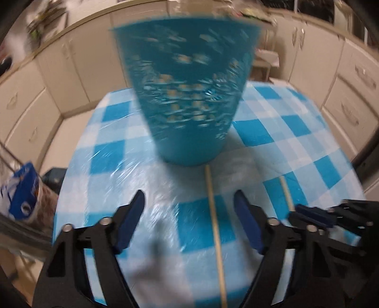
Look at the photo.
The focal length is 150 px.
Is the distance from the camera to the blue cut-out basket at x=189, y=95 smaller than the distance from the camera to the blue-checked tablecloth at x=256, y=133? Yes
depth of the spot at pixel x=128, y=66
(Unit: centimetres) 8.8cm
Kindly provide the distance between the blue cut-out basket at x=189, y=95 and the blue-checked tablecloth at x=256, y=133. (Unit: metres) 0.161m
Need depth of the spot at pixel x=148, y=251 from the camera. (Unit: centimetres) 11.8cm
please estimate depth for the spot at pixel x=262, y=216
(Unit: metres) 0.081m
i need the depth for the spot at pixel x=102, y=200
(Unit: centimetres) 15.0cm
